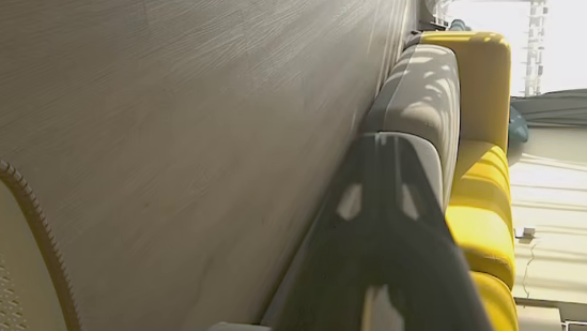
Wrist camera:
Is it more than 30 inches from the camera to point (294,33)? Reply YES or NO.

YES

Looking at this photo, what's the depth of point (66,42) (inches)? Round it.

~25 inches

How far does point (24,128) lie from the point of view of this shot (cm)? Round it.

~60 centimetres

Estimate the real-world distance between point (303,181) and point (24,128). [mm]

~900 millimetres

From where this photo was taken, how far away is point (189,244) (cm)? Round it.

~93 centimetres

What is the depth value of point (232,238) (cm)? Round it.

~108 centimetres

